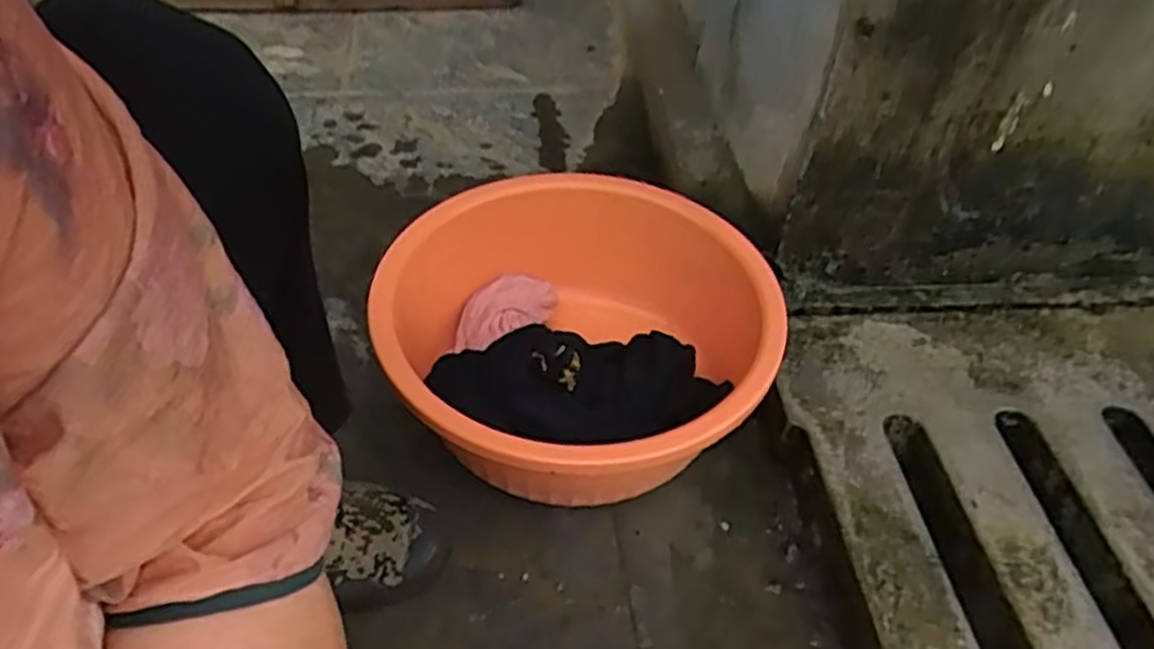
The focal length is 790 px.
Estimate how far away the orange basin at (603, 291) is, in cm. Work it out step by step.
Edges: (367, 333), (786, 333)
True span ≈ 38.0 cm
Span in pixels = 786 - 367 = 419 px
Distance = focal length · true span / span in pixels = 790 · 38.0 / 419 = 71.6 cm
